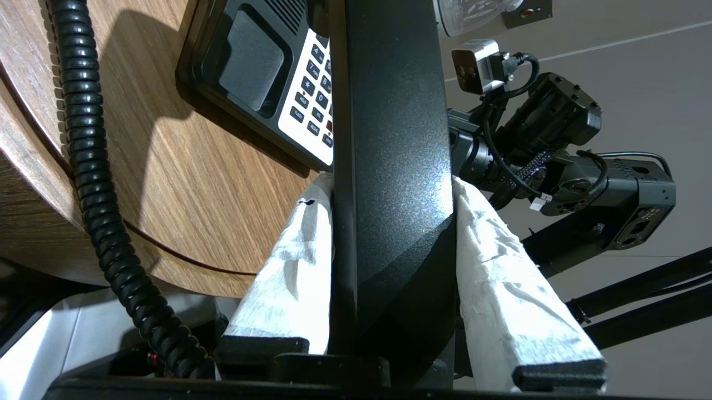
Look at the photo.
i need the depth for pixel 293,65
approx. 26.9 cm
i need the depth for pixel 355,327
approx. 9.0 cm
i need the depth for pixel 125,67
approx. 20.2 cm
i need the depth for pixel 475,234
approx. 8.6 cm
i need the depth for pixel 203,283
approx. 23.9 cm
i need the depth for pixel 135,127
approx. 20.7 cm
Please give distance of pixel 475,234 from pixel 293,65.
approx. 22.7 cm
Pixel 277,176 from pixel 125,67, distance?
approx. 13.0 cm
